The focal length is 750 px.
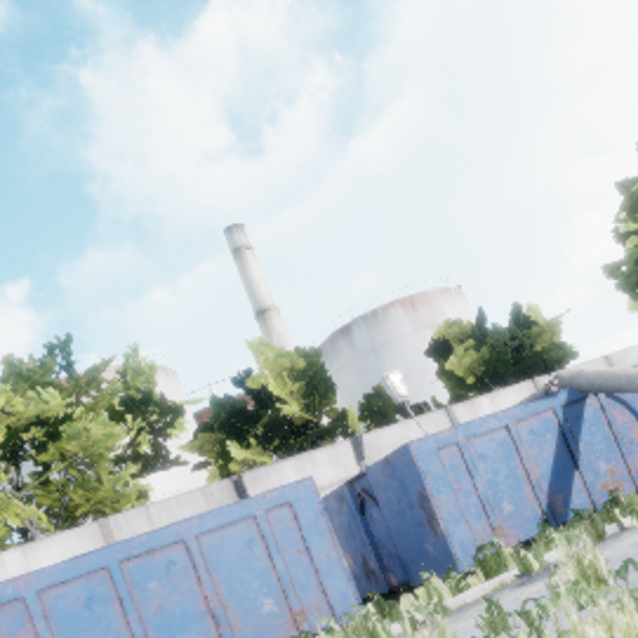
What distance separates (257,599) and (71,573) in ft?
7.66

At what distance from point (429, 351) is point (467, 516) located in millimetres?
16273

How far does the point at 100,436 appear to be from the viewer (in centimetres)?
1869

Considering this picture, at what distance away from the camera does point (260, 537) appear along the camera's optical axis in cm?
994

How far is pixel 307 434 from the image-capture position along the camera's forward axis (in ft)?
66.0

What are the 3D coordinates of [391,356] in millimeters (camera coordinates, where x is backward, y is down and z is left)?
(-56456, 3095, -5580)

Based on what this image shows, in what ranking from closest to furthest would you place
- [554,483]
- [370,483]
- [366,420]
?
[554,483] → [370,483] → [366,420]

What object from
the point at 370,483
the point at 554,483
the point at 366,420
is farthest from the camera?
the point at 366,420

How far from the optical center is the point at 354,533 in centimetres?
1351

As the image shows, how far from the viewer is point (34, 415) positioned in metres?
19.4

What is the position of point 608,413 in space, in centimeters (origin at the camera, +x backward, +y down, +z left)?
(-1250, 163, -498)

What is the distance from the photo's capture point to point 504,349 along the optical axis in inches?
1005

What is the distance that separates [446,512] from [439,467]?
0.69 metres

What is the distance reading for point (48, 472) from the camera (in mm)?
19388

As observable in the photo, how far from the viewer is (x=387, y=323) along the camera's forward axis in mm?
57142

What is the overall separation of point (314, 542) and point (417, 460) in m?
2.05

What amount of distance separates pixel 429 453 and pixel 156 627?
15.2 ft

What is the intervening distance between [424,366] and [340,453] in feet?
126

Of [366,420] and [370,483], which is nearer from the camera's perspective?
[370,483]

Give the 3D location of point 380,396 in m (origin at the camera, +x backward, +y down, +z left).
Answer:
(-21.82, 2.35, -1.83)

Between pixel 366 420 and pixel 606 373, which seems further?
pixel 366 420

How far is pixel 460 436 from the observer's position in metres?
11.4
